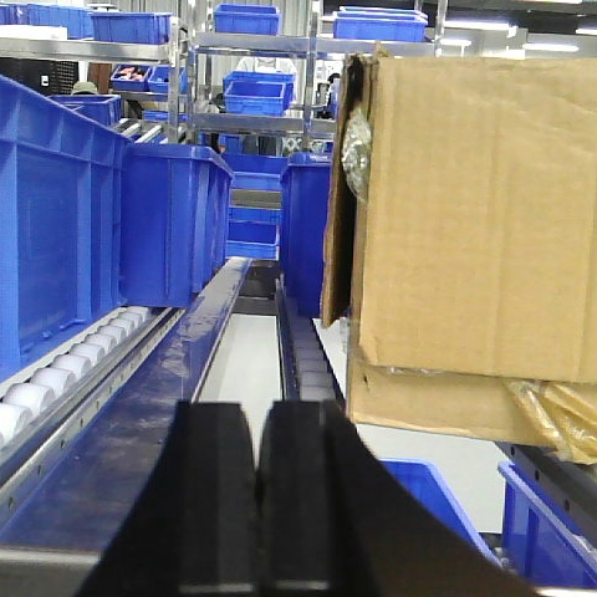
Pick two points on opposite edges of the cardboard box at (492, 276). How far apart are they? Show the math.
Actual size ≈ 18.9 cm
Edges: (484, 438), (505, 60)
Size in pixels = √((505 − 484)² + (438 − 60)²) = 379 px
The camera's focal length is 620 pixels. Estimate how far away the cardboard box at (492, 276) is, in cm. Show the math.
Distance = focal length × actual size / size in pixels = 620 × 18.9 / 379 = 30.9 cm
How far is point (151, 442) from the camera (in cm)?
30.4
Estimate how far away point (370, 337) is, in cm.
31.3
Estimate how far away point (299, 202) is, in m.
0.677
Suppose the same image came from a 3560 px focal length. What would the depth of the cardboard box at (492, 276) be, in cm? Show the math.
Distance = focal length × actual size / size in pixels = 3560 × 18.9 / 379 = 177.5 cm
